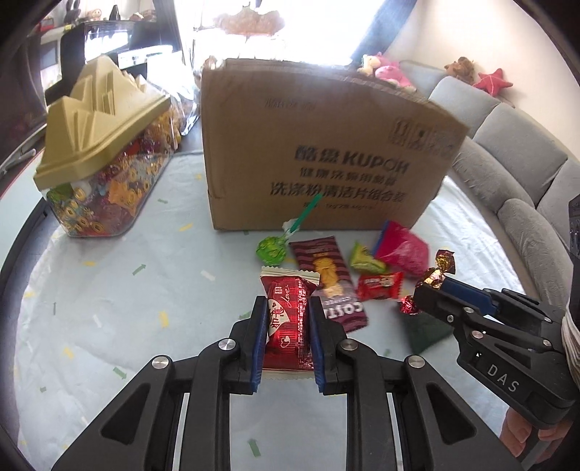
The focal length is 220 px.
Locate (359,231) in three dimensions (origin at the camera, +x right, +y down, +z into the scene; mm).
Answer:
(79, -16, 236)

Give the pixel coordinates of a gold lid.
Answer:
(105, 152)

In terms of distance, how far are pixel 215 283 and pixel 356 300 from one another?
118 mm

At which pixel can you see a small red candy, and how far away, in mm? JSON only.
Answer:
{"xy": [380, 286], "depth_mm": 177}

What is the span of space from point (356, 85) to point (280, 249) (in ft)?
0.456

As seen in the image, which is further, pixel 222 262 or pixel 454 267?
pixel 222 262

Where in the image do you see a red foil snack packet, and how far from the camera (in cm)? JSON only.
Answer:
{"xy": [288, 322], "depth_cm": 10.6}

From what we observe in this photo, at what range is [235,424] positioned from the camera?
0.110 metres

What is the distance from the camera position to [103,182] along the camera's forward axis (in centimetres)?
15.3

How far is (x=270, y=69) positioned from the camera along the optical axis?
102 millimetres

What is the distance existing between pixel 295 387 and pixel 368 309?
0.294 ft

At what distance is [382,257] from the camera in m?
0.192

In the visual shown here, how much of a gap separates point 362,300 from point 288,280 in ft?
0.299

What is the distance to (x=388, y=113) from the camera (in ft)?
0.423

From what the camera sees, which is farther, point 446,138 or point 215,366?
point 446,138

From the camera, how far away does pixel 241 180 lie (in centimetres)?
16.7

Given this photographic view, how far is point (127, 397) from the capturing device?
0.144 ft

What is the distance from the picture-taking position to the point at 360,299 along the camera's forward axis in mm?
181

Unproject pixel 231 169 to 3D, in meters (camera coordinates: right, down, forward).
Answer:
(-0.042, -0.058, 0.157)

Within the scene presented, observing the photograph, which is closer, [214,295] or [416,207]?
[214,295]
